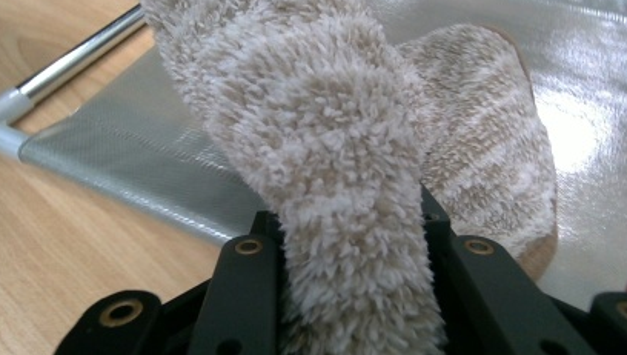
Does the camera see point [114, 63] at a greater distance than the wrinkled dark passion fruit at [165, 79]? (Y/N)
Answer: no wrinkled dark passion fruit visible
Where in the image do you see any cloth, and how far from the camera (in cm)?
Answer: [354, 146], 7.1 cm
